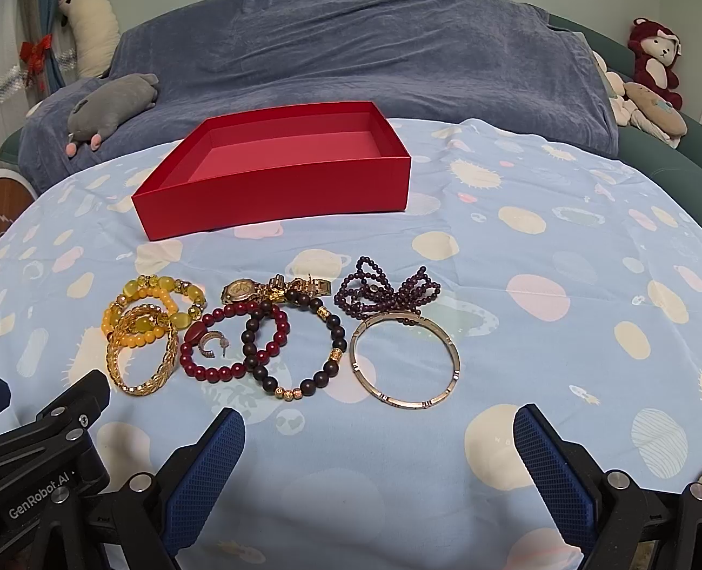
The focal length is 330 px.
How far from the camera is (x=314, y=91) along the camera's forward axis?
2.913 ft

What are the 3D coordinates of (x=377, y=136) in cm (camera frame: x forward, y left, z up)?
(39.5, -3.0, 18.8)

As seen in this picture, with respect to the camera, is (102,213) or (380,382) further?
(102,213)

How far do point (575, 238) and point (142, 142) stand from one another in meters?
1.142

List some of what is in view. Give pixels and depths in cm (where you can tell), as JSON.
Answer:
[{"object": "dark bead bracelet", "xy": [299, 347]}, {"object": "thin metal bangle", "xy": [404, 358]}, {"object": "blue-covered sofa", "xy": [367, 58], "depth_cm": 105.0}, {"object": "gold chain bangle", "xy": [142, 358]}, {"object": "gold watch", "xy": [269, 288], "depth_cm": 21.0}, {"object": "red bead bracelet", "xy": [234, 342]}]

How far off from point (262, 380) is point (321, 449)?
0.153 ft

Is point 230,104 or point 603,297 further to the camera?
point 230,104

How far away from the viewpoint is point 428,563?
0.097 metres

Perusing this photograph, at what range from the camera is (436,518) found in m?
0.111

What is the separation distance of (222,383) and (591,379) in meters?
0.209

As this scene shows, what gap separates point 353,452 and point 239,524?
0.205 ft

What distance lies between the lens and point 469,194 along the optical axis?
307 mm

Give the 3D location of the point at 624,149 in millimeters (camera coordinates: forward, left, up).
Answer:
(865, -997, 549)

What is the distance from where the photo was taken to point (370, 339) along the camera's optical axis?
0.185 m

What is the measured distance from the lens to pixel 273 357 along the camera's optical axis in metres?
0.177

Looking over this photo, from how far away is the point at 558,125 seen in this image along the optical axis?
34.11 inches

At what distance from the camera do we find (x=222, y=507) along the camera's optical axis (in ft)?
0.381

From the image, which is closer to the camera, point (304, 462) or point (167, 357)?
point (304, 462)
